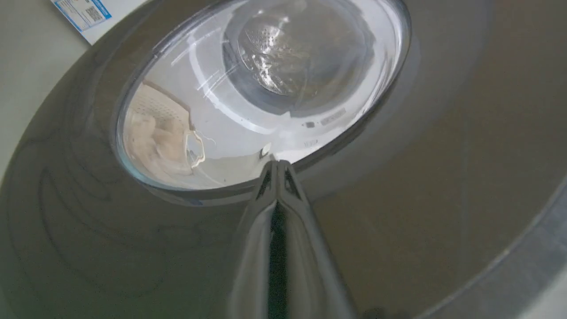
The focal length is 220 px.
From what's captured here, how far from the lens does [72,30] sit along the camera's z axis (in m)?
0.474

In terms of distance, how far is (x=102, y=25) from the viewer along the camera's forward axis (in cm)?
49.0
